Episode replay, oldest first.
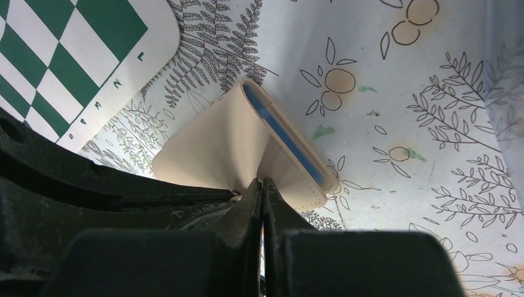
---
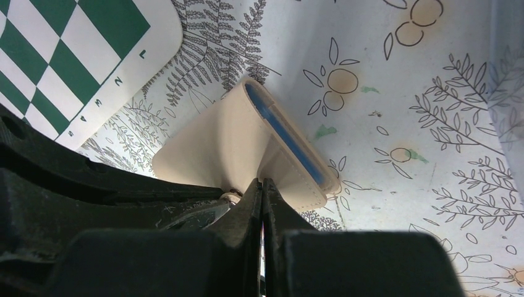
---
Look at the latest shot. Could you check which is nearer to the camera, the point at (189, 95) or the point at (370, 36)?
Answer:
The point at (370, 36)
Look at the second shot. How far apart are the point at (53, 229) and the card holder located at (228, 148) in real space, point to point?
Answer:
89 mm
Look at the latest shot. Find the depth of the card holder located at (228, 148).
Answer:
146 mm
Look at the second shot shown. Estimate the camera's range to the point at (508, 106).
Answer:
93 mm
